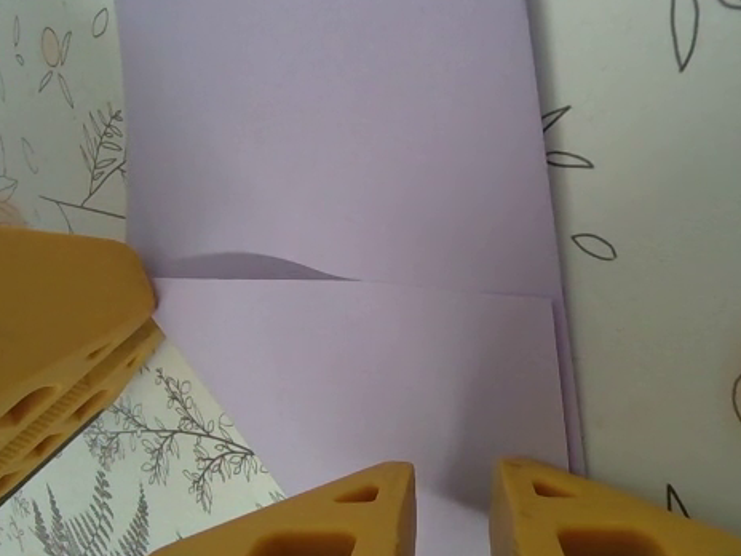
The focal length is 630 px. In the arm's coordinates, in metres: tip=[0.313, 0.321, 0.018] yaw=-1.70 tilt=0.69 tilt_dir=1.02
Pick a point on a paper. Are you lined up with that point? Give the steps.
Paper: at (340, 376)
Spot straight below the gripper: (472, 480)
Gap right in the picture ≈ -0.028 m
Gap up in the picture ≈ 0.011 m
Picture right, in the arm's axes = (cos(yaw), sin(yaw)) = (cos(-1.70), sin(-1.70)) = (-0.129, -0.992)
Picture up, in the arm's axes = (-sin(yaw), cos(yaw)) = (0.992, -0.129)
Move = gap right * picture right + gap up * picture up = -0.028 * (-0.129, -0.992) + 0.011 * (0.992, -0.129) = (0.015, 0.026) m
Goal = tip + move = (0.313, 0.321) + (0.015, 0.026) = (0.328, 0.347) m
Length of the move = sqrt(0.015^2 + 0.026^2) = 0.030 m
Lined up (within 0.02 m)? 0.030 >= 0.02, so no
